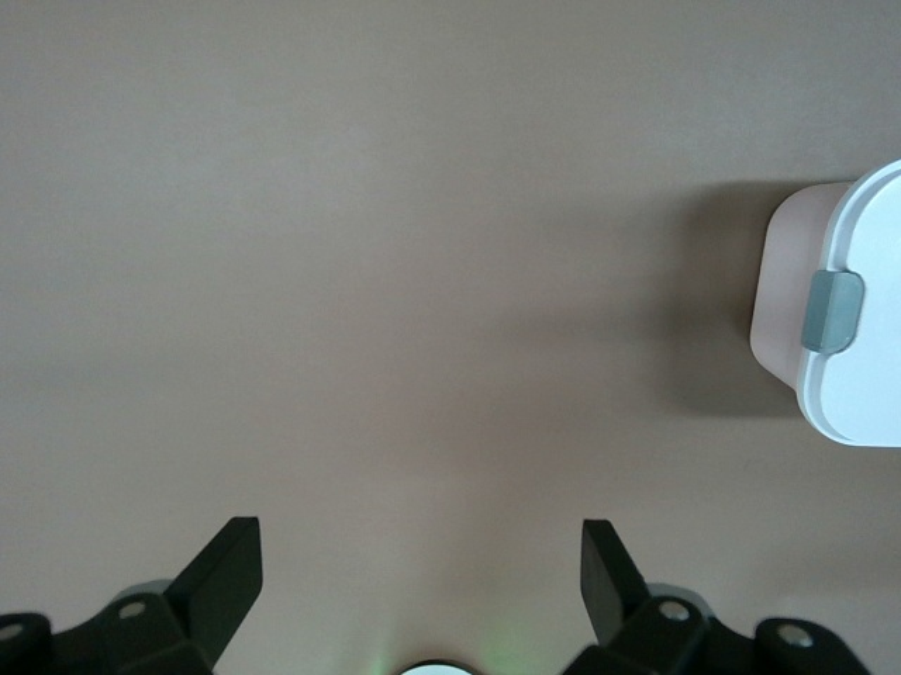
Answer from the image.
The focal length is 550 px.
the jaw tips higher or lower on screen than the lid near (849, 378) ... lower
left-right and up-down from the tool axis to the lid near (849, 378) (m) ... 0.333 right and 0.009 up
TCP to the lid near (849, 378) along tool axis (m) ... 0.281
